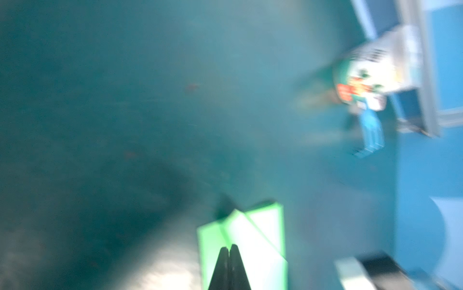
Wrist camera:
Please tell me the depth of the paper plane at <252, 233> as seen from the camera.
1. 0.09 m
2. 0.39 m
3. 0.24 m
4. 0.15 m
4
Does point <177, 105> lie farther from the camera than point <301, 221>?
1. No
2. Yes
1
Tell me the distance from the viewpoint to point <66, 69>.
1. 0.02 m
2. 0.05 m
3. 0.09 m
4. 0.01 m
3
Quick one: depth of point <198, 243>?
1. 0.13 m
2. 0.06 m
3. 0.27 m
1
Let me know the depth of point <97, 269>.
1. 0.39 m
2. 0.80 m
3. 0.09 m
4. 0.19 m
3
